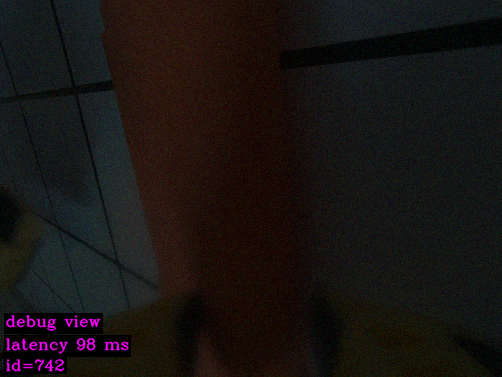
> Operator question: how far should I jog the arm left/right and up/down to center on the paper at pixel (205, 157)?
0.5 inches left, 1.8 inches up
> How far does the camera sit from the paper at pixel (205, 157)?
approx. 2.9 inches
